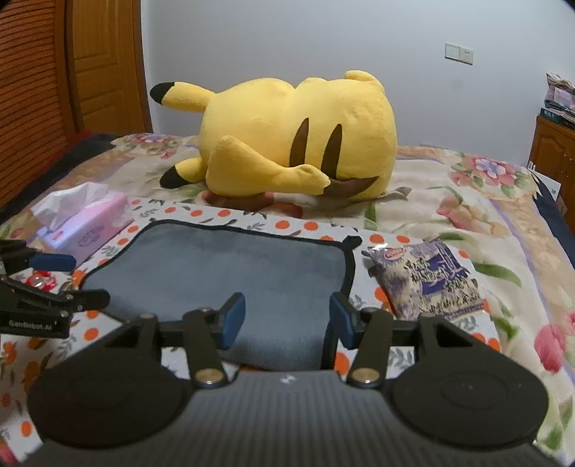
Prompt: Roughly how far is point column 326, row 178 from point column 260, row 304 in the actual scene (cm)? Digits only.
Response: 24.6

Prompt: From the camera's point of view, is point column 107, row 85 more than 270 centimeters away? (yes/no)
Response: no

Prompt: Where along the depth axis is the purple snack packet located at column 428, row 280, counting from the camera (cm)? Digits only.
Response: 25.1

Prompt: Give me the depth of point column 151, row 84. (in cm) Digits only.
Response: 150.1

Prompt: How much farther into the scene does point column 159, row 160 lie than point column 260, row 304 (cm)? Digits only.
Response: 45.4

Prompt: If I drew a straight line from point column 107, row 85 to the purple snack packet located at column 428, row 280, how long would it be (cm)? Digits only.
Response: 185.1

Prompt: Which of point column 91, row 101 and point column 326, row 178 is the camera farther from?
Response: point column 91, row 101

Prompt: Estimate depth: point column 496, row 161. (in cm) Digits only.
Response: 61.4

